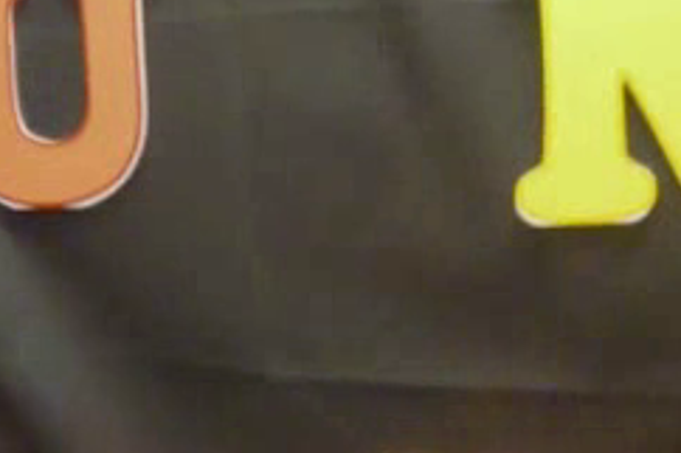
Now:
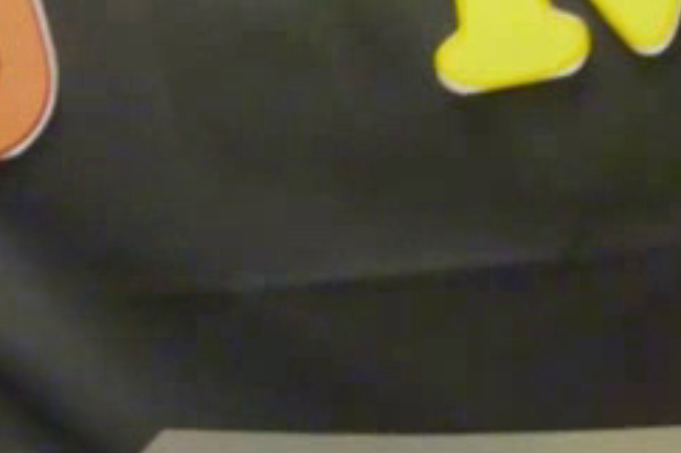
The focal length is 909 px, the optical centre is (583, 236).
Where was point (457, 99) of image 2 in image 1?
[526, 230]
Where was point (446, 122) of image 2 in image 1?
[509, 248]
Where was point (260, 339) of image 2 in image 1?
[283, 425]
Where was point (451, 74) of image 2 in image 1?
[526, 206]
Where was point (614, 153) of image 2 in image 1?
[658, 299]
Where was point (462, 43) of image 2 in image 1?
[542, 179]
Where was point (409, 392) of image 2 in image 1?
out of view
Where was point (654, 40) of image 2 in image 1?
out of view
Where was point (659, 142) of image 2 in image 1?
out of view
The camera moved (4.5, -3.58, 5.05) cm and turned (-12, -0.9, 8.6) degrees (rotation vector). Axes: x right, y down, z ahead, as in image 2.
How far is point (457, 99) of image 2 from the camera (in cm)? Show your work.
Same point in image 1: (526, 230)
Lens distortion: too large to triangulate
Estimated depth ~ 67.8 cm
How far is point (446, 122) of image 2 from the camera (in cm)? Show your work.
Same point in image 1: (509, 248)
Lens distortion: too large to triangulate
Estimated depth ~ 68.7 cm
